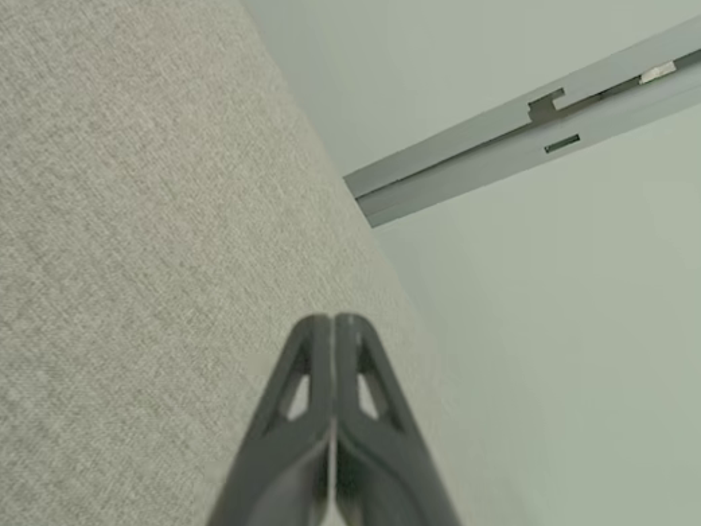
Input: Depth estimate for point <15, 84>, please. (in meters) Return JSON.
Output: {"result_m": 0.193}
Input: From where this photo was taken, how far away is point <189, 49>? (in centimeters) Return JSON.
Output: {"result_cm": 29.3}
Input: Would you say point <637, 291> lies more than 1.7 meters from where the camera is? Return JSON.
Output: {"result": false}
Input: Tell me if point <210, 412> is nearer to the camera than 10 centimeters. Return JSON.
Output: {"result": false}
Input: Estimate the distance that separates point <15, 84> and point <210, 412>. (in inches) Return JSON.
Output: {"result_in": 4.7}
